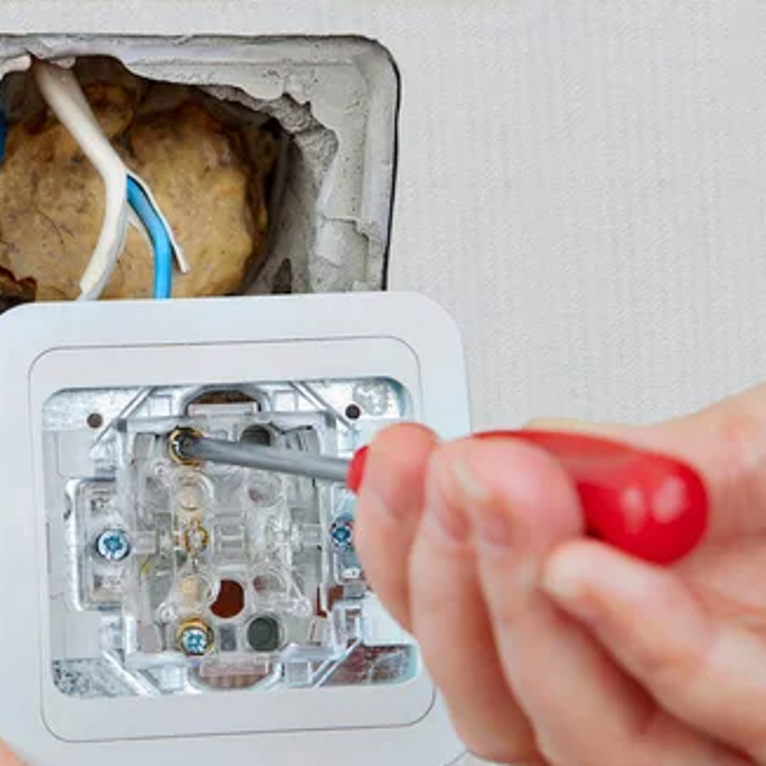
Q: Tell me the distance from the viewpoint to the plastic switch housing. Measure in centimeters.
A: About 41.3cm.
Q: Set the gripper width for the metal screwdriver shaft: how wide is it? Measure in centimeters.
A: About 0.4cm.
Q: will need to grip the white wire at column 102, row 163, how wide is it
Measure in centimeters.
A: About 0.6cm.
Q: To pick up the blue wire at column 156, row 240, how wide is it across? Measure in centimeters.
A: About 0.3cm.
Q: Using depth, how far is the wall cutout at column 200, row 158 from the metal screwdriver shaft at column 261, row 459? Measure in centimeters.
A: About 10.9cm.
